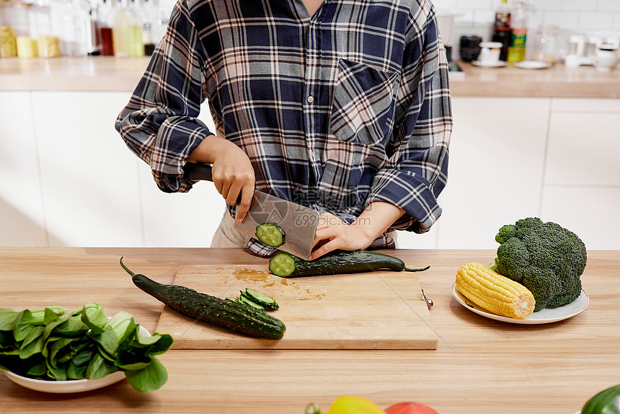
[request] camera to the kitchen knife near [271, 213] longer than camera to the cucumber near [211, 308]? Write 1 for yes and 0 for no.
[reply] 1
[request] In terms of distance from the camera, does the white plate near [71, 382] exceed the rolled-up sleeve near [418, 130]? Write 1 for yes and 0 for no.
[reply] 0
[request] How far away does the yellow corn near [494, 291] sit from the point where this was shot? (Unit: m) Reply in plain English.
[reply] 1.32 m from the camera.
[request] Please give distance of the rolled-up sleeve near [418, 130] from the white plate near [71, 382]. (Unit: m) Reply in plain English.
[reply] 0.77 m
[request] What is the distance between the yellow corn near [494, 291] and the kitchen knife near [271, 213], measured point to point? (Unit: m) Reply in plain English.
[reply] Close to 0.40 m.
